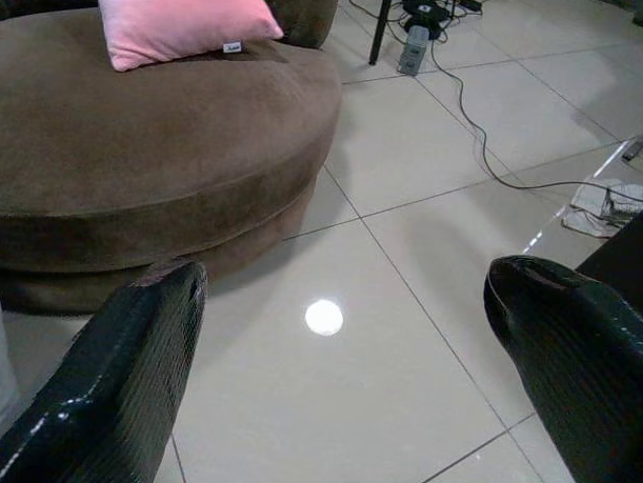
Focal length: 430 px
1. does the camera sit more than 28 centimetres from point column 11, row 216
Yes.
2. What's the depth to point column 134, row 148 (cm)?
57 centimetres.
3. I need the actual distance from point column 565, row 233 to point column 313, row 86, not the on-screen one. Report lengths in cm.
80 centimetres.
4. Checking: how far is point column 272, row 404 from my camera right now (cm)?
77 centimetres.
